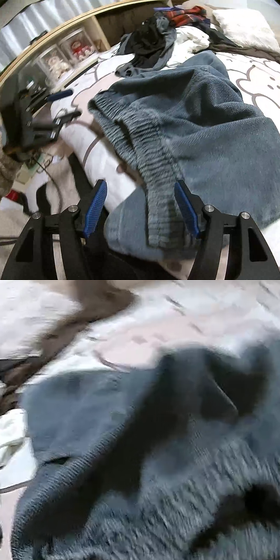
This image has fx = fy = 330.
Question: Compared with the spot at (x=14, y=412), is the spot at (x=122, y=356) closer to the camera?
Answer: No

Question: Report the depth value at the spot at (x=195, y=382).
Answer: 9.7 in

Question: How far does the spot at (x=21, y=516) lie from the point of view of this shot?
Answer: 7.0 in

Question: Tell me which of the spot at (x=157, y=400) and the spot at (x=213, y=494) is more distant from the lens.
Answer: The spot at (x=157, y=400)

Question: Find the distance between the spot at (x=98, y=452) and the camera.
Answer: 7.9 in

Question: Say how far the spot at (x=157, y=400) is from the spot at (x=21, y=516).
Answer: 4.8 in

